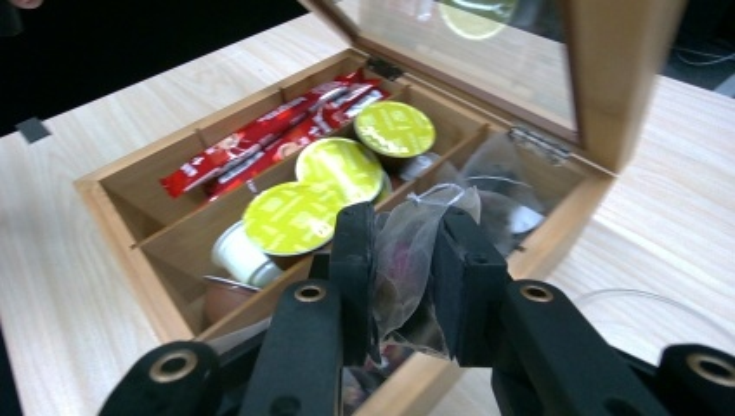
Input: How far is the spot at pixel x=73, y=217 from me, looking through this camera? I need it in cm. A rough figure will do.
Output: 31 centimeters
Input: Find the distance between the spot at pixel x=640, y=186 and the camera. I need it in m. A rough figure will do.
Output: 0.31 meters
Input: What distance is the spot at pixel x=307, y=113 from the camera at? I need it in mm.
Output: 258 millimeters
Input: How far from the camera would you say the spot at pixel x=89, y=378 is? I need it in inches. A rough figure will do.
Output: 9 inches
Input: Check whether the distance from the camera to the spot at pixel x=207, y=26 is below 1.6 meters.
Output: Yes
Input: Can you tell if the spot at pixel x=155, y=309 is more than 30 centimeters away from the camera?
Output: No
